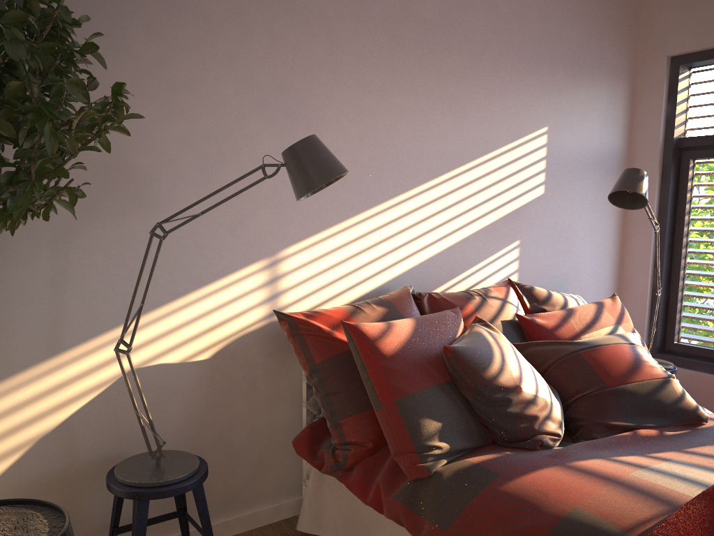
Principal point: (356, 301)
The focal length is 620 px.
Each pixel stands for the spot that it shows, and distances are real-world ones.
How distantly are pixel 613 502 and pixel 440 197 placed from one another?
1.75m

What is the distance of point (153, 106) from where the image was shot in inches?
87.8

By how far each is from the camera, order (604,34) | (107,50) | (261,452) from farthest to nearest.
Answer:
(604,34)
(261,452)
(107,50)

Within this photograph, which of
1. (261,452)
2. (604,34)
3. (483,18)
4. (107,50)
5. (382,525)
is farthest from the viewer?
(604,34)

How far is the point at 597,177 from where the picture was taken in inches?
152

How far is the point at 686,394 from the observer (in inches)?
99.7

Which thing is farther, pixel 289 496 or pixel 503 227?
pixel 503 227

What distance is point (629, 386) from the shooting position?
2478 mm

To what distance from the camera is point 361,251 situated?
2861 mm

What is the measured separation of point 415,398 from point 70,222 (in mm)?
1348

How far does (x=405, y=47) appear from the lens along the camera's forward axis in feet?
9.40

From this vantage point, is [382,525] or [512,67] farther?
[512,67]

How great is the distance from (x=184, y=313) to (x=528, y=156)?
2.13 meters

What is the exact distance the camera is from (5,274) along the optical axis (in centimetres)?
202

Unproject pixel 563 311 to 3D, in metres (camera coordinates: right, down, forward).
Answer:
(1.01, 0.05, 3.03)

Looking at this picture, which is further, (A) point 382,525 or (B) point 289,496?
(B) point 289,496

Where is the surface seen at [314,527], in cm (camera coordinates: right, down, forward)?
(-18, 95, 259)

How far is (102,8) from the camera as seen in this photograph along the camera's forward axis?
2094mm

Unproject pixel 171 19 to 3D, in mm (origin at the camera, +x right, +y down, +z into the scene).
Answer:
(-672, -1022, 2232)

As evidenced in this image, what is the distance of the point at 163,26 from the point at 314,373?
1.39 m

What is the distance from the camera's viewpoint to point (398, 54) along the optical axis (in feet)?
9.35

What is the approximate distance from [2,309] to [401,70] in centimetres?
195

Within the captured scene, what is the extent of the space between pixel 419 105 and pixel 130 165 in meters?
1.41
